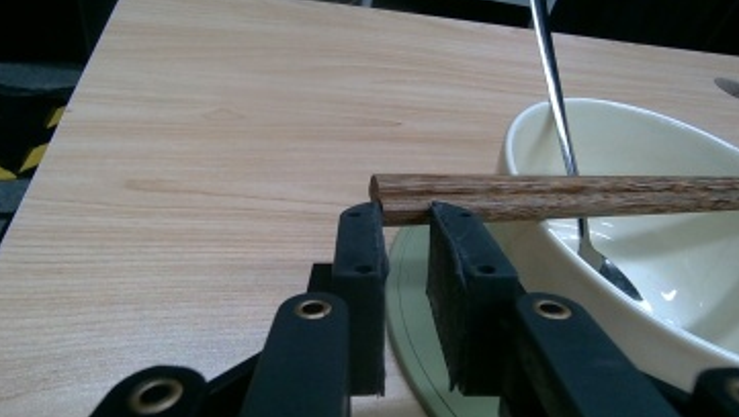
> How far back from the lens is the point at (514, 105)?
Around 31.9 centimetres.
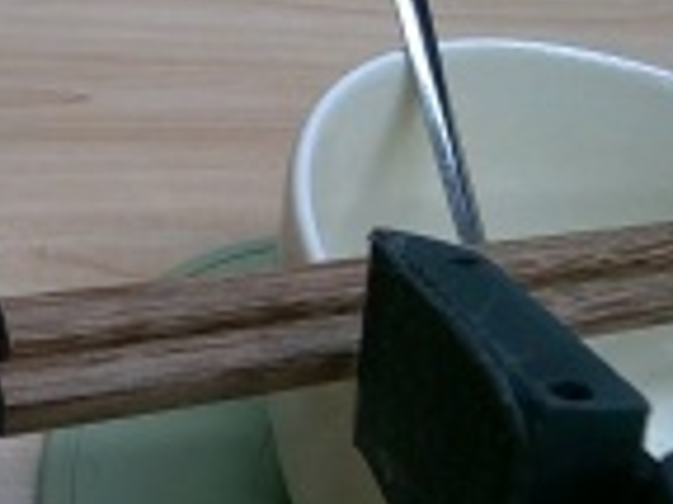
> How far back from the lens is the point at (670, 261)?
Around 13.8 centimetres.
